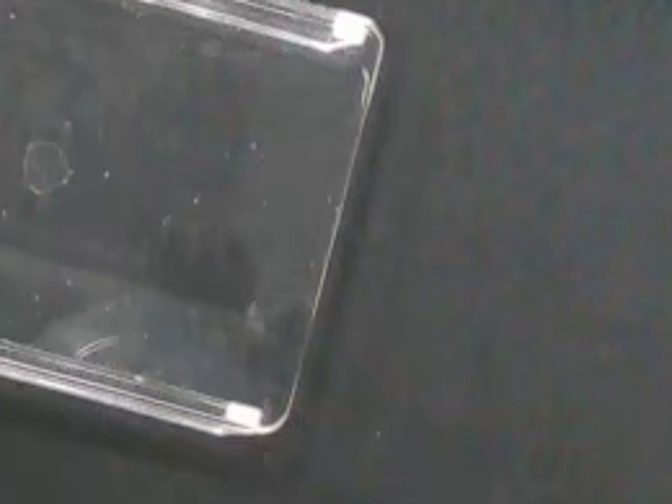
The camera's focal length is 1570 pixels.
Q1. If I drew a straight line from the surface at x=102, y=226 to the surface at x=45, y=399, how long would it be? Measure in cm. Tell me briefly.
A1. approx 3.9 centimeters

Q2. If I drew a straight line from the surface at x=127, y=122 to the surface at x=249, y=326, how long would it be? Measure in cm. Tell me briefly.
A2. approx 5.2 centimeters

Q3. If I drew a straight line from the surface at x=161, y=306 to the surface at x=102, y=288, how long would it be? Measure in cm. Tell me briefly.
A3. approx 1.3 centimeters

Q4. At what distance from the camera does the surface at x=45, y=399 appear? Measure in cm. Answer in a sentence.
A4. I'd estimate 31.0 centimeters.

Q5. How far back from the lens is the surface at x=417, y=484? Measure in cm. Tell me briefly.
A5. Maybe 31.4 centimeters.

Q6. Give me the range from the camera to the surface at x=161, y=306. Measure in cm. Tell me briefly.
A6. 32.0 centimeters, roughly.

Q7. What distance is the surface at x=249, y=326 from the camera at? Measure in cm. Answer in a sentence.
A7. It's roughly 32.1 centimeters from the lens.

Q8. Let me know the depth of the surface at x=102, y=288. Measure in cm. Answer in a sentence.
A8. The surface at x=102, y=288 sits about 32.0 centimeters away.

